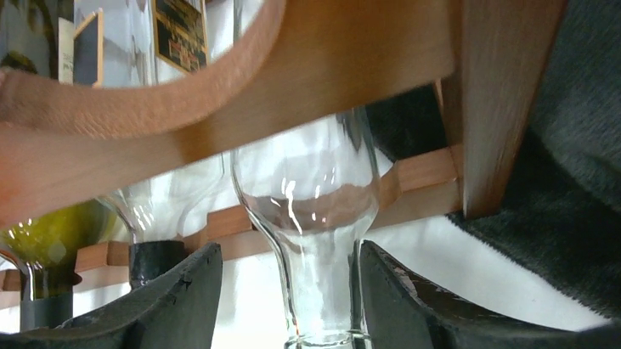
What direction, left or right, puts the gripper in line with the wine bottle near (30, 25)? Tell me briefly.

Easy: left.

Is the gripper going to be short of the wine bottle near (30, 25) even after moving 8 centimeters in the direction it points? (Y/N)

Y

